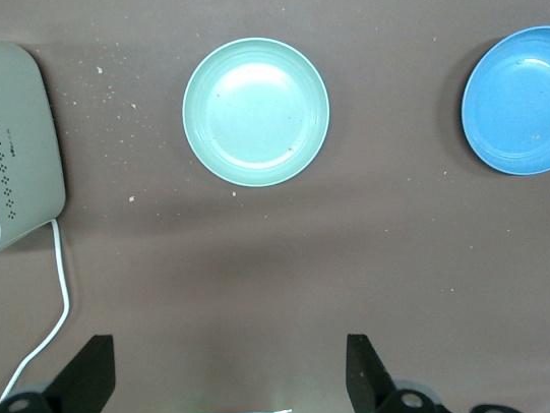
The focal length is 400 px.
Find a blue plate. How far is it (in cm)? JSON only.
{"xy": [521, 97], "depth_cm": 54.4}
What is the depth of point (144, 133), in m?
0.560
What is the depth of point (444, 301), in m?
0.627
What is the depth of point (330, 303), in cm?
62.6
